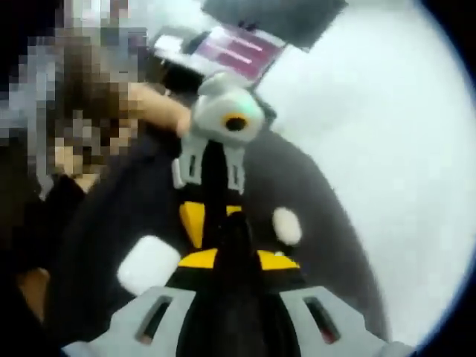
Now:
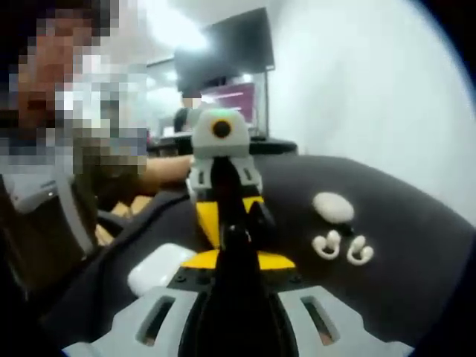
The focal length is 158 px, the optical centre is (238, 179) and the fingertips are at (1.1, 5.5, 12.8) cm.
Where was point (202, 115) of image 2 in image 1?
[223, 99]
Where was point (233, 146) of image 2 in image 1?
[234, 139]
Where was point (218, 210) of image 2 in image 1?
[204, 215]
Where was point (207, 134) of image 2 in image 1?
[217, 121]
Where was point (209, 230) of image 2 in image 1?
[193, 233]
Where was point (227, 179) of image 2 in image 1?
[216, 173]
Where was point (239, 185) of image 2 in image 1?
[226, 187]
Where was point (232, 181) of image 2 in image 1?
[220, 178]
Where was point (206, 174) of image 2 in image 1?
[198, 162]
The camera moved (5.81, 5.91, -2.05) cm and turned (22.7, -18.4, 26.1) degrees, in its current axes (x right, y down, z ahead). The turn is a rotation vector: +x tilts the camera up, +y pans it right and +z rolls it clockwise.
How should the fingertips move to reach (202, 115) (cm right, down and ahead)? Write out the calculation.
Match in image 1: (223, 99)
Lens distortion: small
With the camera's turn undone = (223, 99) rotated by (-22.7, 18.4, -26.1) degrees = (255, 168)
Parallax in x = 255 - 202 = 53 px
Pixels from centre = 255 - 238 = 17 px
Depth = (focal length · move right - pixels from centre · move ahead) / parallax = (158 · 5.81 - 17 · (-2.05)) / 53 = (917.98 - (-34.85)) / 53 = 952.83 / 53 = 18.0 cm
Right of the camera ≈ -4.5 cm
Down from the camera ≈ -7.9 cm
Offset = (right, down, depth) - fingertips = (-4.5, -7.9, 18.0) - (1.1, 5.5, 12.8) = (-5.6, -13.4, 5.2) cm
If I closed now, would that point be between the fingertips? no
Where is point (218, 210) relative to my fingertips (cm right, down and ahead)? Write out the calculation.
Match in image 1: (204, 215)
Lens distortion: small
With the camera's turn undone = (204, 215) rotated by (-22.7, 18.4, -26.1) degrees = (292, 292)
Parallax in y = 292 - 210 = 82 px
Pixels from centre = 292 - 179 = 113 px
Depth = (focal length · move down - pixels from centre · move ahead) / parallax = (158 · 5.91 - 113 · (-2.05)) / 82 = (933.78 - (-231.65)) / 82 = 1165.43 / 82 = 14.2 cm
Right of the camera = (x - centre x) · depth / focal length = (218 - 238) · 14.2 / 158 = -1.8 cm
Down from the camera = (y - centre y) · depth / focal length = (210 - 179) · 14.2 / 158 = 2.8 cm
Offset = (right, down, depth) - fingertips = (-1.8, 2.8, 14.2) - (1.1, 5.5, 12.8) = (-2.9, -2.7, 1.4) cm
If I closed now, would that point be between the fingertips? no
